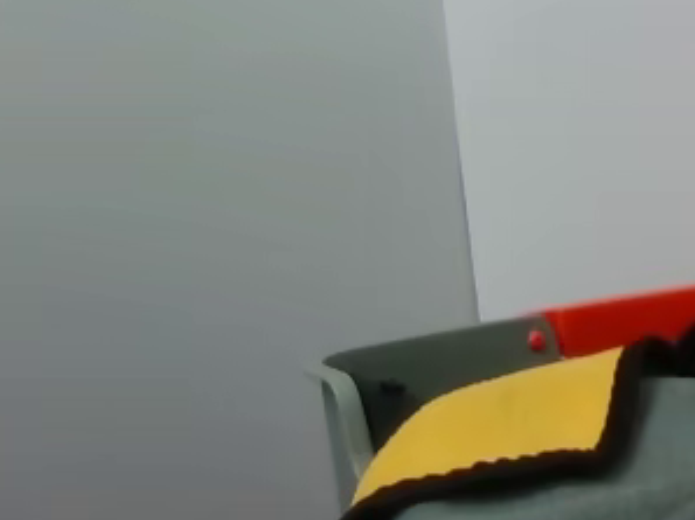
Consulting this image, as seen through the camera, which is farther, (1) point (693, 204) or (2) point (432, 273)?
(2) point (432, 273)

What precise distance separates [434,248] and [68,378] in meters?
0.280

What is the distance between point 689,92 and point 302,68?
0.831 feet

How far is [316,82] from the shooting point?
957 mm

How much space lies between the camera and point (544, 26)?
3.097ft

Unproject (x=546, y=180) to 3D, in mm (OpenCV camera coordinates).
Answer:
(133, -54, 962)

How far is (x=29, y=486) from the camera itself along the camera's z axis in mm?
856

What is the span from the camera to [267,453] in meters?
0.925

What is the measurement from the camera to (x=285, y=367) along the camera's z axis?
93.1cm

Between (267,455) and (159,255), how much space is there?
14.8 cm

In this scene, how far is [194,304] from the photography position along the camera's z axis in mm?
904

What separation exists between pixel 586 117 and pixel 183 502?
355 millimetres

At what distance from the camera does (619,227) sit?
0.912 m

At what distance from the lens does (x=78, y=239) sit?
2.858 feet

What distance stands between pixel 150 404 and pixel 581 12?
0.371 metres

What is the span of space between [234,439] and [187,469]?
0.037 meters

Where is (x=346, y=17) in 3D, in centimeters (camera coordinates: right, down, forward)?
(0.0, -16.8, 97.2)

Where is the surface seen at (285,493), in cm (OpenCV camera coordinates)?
(-4.1, 15.1, 93.1)

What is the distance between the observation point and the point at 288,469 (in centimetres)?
92.9

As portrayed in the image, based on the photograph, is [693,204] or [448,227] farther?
[448,227]
